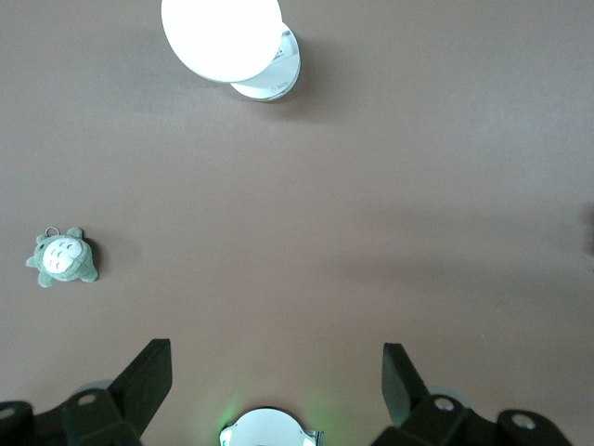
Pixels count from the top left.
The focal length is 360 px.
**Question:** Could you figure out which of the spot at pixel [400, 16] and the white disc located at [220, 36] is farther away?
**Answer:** the spot at pixel [400, 16]

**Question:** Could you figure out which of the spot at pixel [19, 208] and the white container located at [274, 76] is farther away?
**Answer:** the spot at pixel [19, 208]

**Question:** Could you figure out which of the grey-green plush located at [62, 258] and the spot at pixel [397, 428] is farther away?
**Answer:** the grey-green plush located at [62, 258]

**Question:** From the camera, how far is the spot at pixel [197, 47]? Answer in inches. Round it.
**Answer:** 14 inches

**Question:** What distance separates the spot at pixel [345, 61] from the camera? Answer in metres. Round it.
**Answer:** 0.56 metres

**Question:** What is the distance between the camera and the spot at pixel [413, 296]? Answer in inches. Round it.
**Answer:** 25 inches

